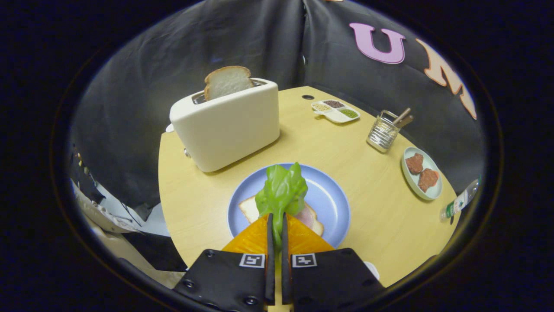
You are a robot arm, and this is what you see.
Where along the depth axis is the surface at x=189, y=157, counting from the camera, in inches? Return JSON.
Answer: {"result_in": 12.9}
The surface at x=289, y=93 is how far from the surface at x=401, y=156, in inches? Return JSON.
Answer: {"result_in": 22.4}
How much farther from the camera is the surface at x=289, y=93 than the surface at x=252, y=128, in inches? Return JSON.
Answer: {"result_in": 13.6}
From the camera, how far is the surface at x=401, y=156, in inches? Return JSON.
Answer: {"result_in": 12.7}
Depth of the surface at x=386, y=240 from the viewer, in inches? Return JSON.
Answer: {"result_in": 7.0}
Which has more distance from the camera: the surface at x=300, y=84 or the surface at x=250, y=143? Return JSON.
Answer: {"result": "surface at x=300, y=84"}
